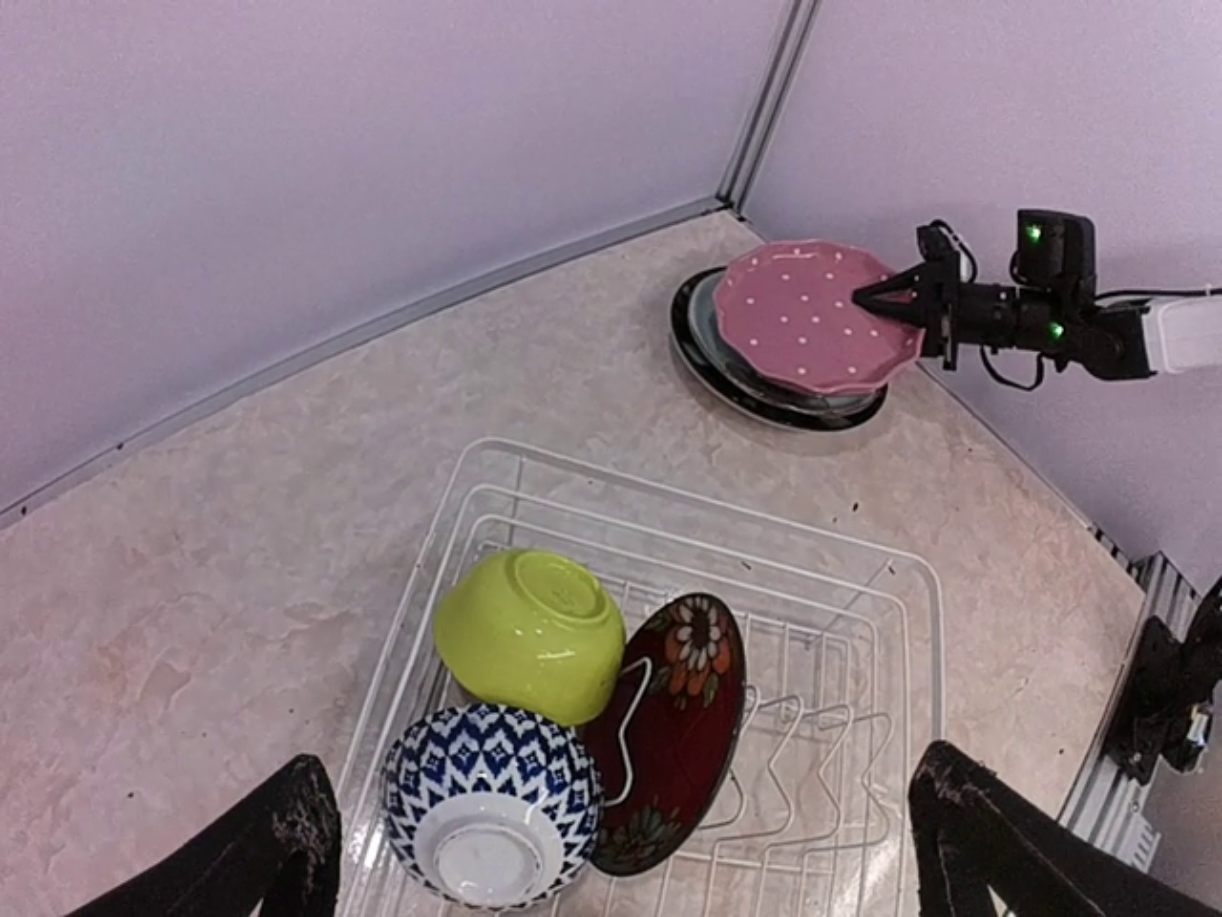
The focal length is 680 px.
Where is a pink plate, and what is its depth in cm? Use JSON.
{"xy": [787, 314], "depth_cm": 58.5}
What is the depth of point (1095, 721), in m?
0.476
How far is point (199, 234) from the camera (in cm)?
40.6
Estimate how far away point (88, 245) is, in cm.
34.2
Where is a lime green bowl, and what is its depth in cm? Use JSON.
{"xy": [527, 631], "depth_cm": 32.5}
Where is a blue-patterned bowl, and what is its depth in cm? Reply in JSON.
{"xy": [493, 791], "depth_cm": 26.7}
